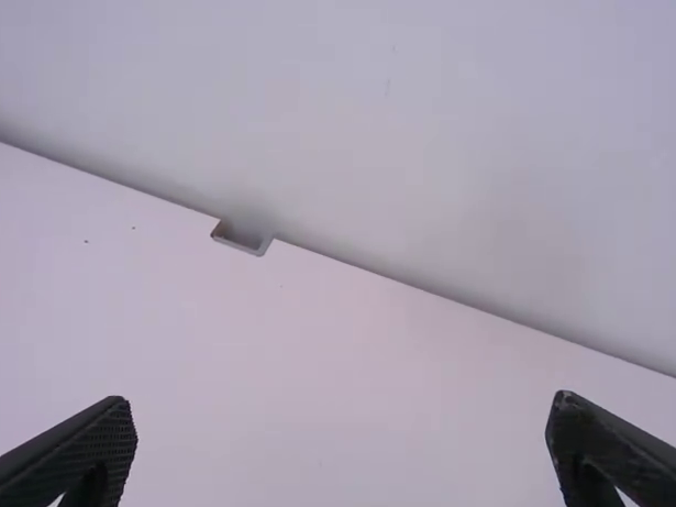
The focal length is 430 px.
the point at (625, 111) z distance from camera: 29.9 cm
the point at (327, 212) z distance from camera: 46.3 cm
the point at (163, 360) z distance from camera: 37.8 cm
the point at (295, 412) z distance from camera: 36.4 cm
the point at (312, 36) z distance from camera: 33.3 cm
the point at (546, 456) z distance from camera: 37.2 cm
